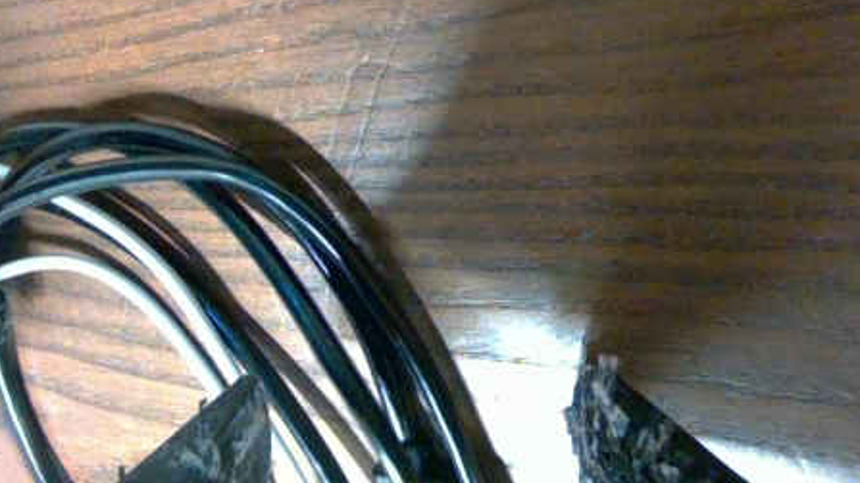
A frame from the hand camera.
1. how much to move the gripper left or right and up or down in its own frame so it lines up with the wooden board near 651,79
Right: 3.0 cm, up: 5.3 cm
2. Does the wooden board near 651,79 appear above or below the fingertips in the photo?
Above
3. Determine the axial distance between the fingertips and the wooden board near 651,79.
0.7 cm
